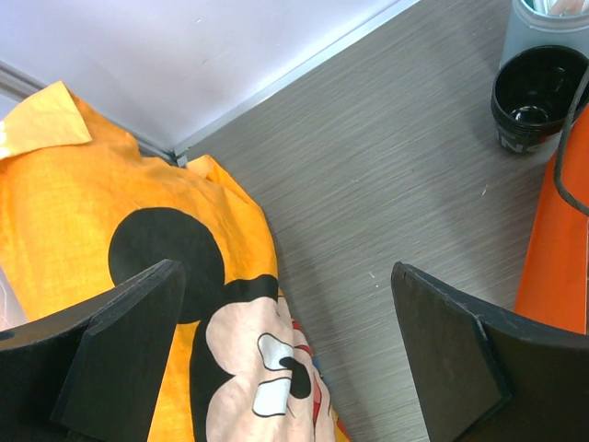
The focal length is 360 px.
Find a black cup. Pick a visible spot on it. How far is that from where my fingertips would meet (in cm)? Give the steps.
Where the fingertips would meet: pixel (287, 267), depth ≈ 14.9 cm
Black cup: pixel (537, 83), depth ≈ 41.2 cm
Ahead = object depth - fingertip depth = 41.2 - 14.9 = 26.3 cm
Right of the fingertips ≈ 28.2 cm
Down from the fingertips ≈ -17.9 cm
Distance = √(ahead² + right² + down²) = √(26.3² + 28.2² + (-17.9)²) = 42.5 cm
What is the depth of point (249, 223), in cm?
54.7
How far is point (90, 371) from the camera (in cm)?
8.0
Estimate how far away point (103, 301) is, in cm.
9.6
